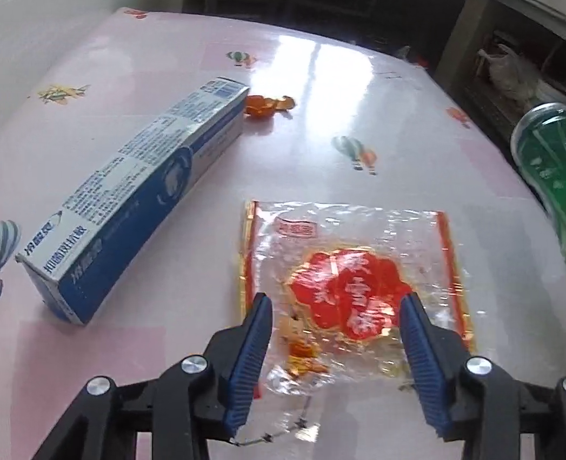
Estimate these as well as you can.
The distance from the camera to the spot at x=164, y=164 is 17.9 cm.
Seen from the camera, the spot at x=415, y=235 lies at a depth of 23.4 cm.
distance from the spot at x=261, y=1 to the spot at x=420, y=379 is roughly 162.5 cm
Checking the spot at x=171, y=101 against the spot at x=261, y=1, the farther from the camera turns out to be the spot at x=261, y=1.
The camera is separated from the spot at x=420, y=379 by 8.3 cm.
